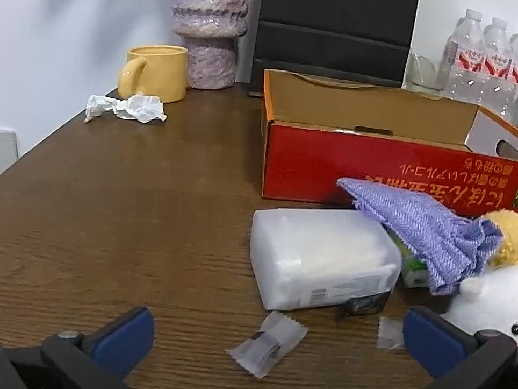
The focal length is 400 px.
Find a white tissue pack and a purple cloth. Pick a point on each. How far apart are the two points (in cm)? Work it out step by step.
White tissue pack: pixel (319, 257), depth ~ 23.3 cm
Purple cloth: pixel (422, 228), depth ~ 27.2 cm
Gap in the image plane ~ 7.8 cm
Depth gap = 27.2 - 23.3 = 3.9 cm
Distance = sqrt(gap in the image plane**2 + depth gap**2) = sqrt(7.8**2 + 3.9**2) = 8.7 cm
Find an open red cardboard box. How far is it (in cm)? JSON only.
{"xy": [411, 174], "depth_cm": 34.9}
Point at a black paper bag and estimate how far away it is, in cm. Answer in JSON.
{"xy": [338, 7], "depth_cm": 58.7}
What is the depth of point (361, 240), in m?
0.251
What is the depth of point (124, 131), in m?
0.468
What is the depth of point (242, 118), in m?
0.555
